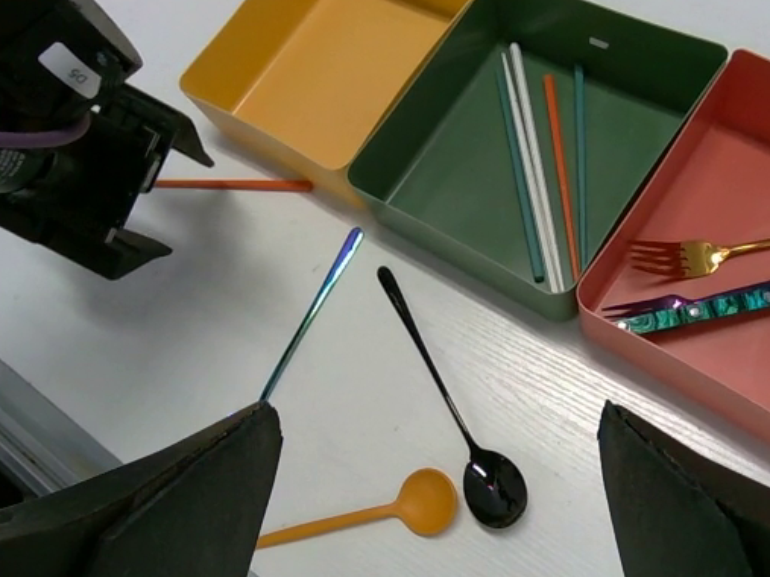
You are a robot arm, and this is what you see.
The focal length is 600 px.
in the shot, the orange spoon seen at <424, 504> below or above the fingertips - below
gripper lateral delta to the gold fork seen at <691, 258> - right: 0.158 m
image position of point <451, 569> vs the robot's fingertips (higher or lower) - lower
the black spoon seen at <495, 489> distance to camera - 0.368 m
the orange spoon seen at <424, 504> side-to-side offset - left: 0.020 m
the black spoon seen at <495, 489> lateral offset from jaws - right: 0.026 m
